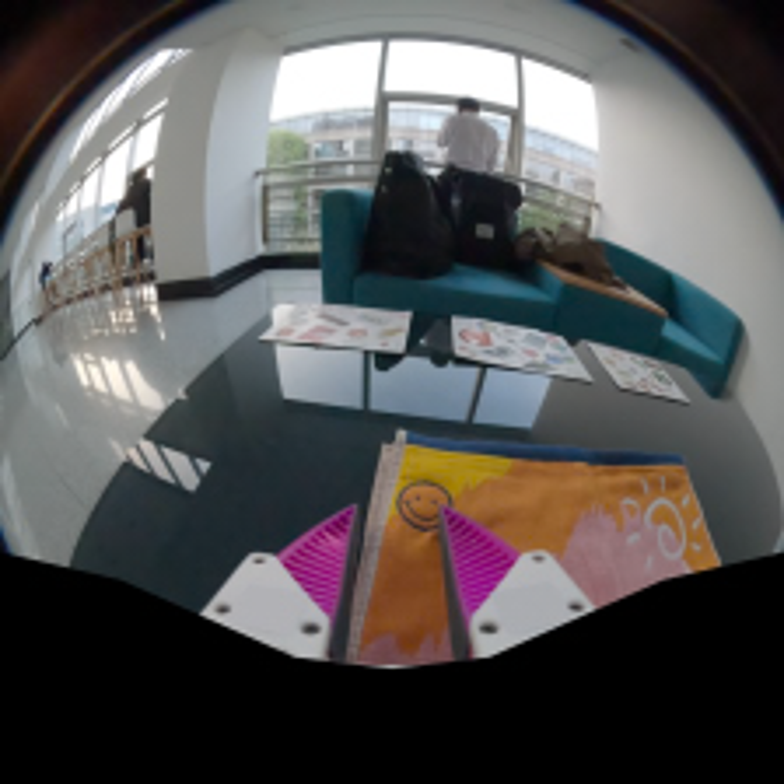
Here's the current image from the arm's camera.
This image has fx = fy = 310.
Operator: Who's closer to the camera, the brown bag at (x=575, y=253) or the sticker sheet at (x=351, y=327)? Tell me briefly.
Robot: That would be the sticker sheet.
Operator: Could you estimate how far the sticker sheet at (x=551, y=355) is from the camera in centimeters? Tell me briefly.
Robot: About 42 centimetres.
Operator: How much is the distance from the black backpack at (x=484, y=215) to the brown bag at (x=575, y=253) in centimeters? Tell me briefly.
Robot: Just about 42 centimetres.
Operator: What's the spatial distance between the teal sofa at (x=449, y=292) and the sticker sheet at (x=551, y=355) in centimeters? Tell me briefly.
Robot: It comes to 44 centimetres.
